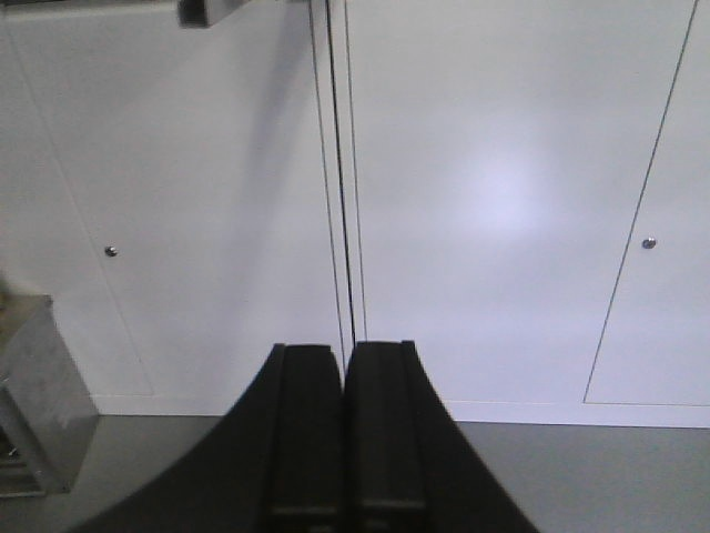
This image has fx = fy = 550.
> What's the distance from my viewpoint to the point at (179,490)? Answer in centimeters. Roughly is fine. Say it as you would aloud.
Seven centimetres.
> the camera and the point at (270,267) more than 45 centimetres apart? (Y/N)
Y.
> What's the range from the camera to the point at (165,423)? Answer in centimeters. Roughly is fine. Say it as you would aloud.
One hundred twenty-two centimetres.
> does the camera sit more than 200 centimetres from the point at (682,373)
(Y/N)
N.
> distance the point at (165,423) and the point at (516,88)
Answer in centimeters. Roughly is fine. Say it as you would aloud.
Ninety-nine centimetres.
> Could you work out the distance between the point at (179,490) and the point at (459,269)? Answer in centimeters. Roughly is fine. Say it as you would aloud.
Eighty-seven centimetres.
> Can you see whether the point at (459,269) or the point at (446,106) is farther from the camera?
The point at (459,269).
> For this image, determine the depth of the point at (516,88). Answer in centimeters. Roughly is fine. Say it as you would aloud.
Seventy-three centimetres.
